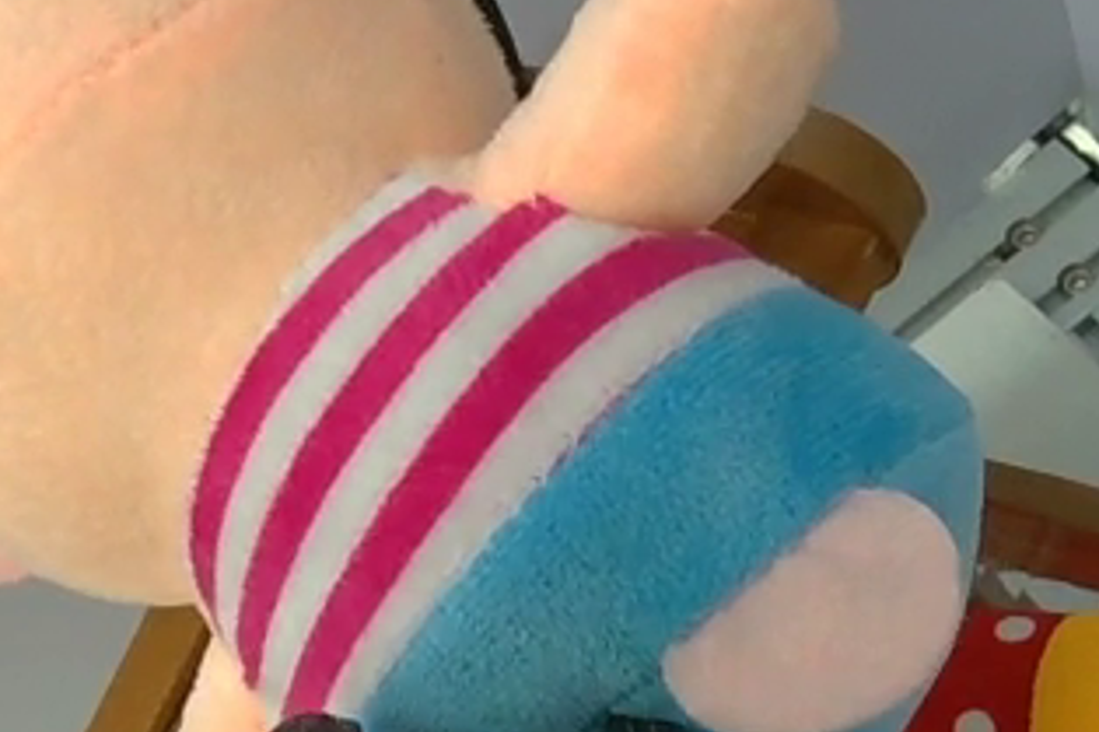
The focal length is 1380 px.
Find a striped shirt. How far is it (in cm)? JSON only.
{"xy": [456, 334], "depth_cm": 13.9}
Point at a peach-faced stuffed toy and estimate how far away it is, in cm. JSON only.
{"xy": [355, 351], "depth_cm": 14.5}
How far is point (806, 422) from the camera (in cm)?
13.2
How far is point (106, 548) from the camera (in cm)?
18.0
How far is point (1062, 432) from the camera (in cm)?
49.2
